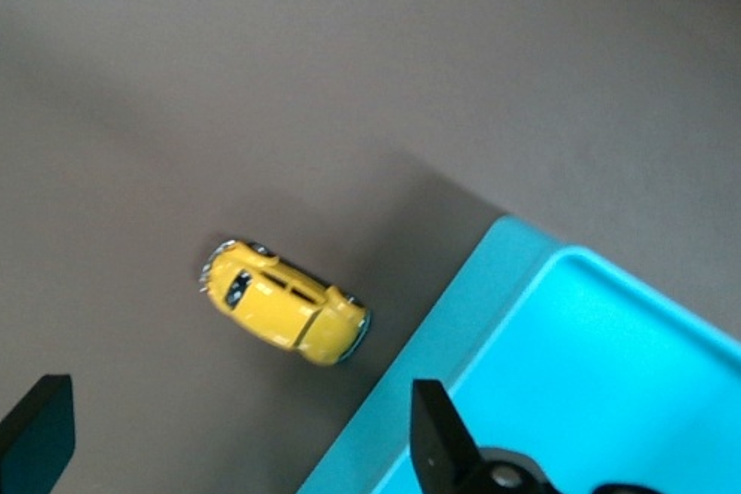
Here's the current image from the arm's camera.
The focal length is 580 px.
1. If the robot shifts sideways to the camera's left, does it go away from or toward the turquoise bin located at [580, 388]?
away from
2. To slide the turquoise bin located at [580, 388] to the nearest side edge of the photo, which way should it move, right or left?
right
